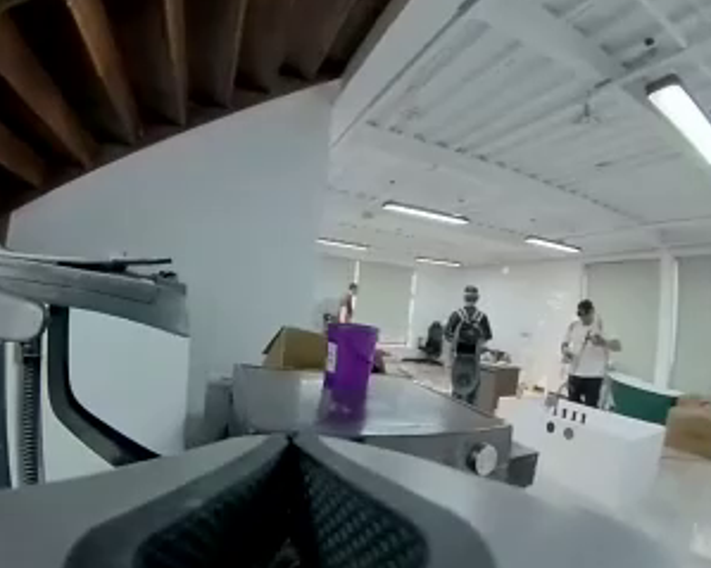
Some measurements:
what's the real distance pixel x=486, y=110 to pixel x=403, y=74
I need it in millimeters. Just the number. 1016
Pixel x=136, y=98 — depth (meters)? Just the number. 1.40
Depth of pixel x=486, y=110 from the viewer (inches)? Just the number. 99
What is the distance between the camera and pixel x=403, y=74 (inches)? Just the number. 72
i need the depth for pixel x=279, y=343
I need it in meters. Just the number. 1.55
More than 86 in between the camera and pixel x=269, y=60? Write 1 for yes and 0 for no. 0
